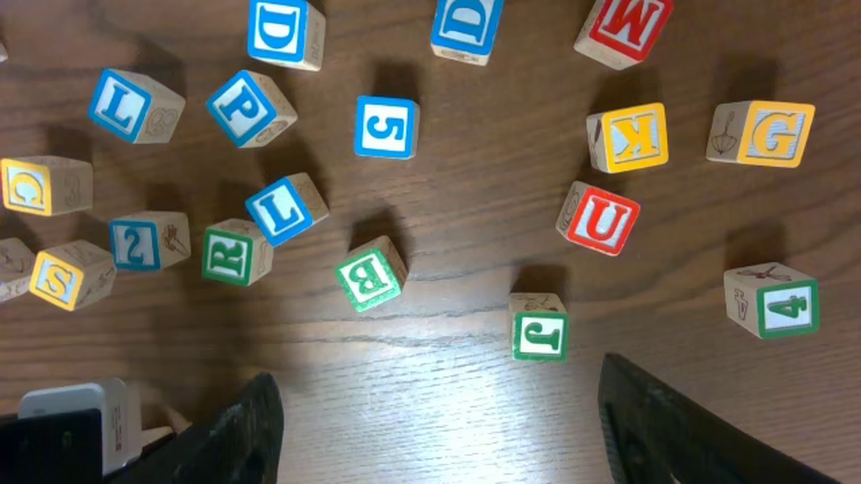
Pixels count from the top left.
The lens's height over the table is 26.1 cm.
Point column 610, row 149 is 3.1 cm above the table.
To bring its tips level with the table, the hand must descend 17.7 cm.
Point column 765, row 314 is 3.1 cm above the table.
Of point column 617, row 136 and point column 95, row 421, point column 617, row 136 is lower.
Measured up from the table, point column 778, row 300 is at 3.0 cm.
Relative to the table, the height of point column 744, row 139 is 3.1 cm.
